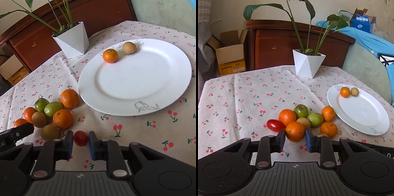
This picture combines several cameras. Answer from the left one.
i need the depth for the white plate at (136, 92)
19.2cm
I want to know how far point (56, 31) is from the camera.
33.2cm
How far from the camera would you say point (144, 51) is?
25.3cm
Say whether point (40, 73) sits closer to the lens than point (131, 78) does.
No
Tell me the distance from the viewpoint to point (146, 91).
18.6cm
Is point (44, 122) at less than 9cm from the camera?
No
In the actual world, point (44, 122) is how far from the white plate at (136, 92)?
15.2cm
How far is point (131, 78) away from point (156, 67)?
5.0cm
